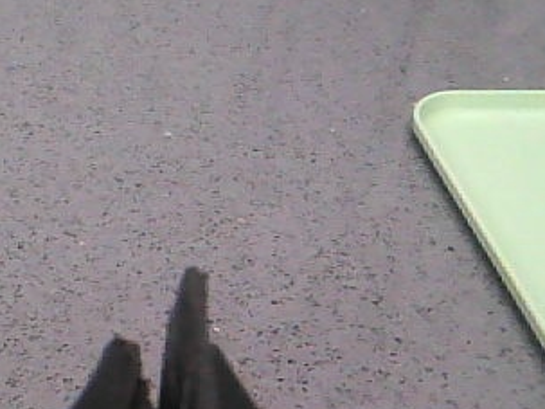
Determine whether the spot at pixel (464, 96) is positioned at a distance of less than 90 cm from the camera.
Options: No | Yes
Yes
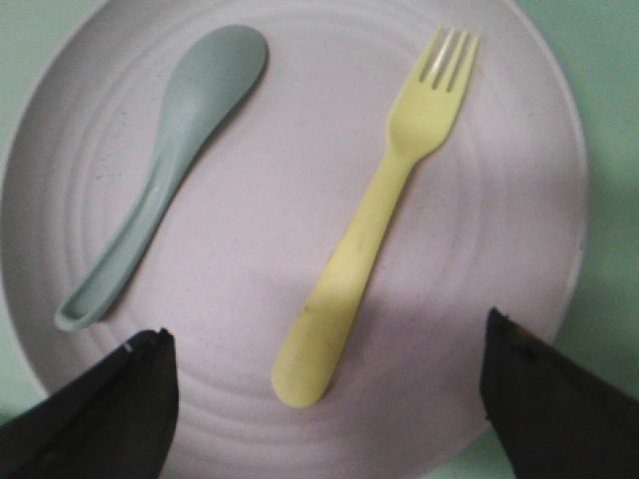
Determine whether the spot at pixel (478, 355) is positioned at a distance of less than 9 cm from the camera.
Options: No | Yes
No
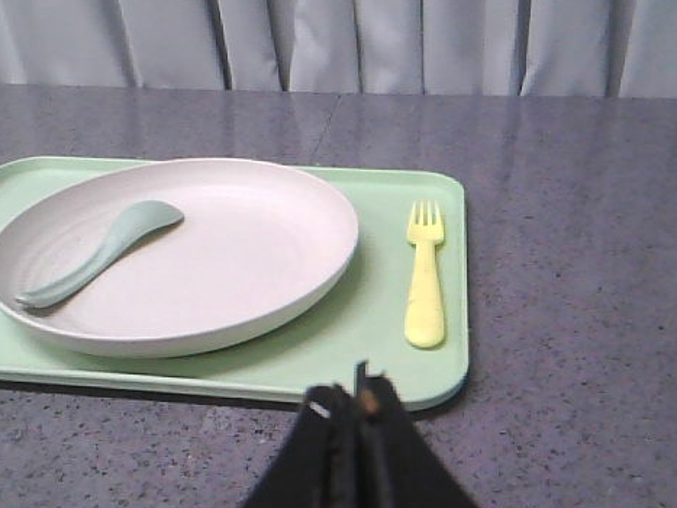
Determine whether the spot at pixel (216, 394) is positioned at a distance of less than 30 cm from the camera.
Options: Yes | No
No
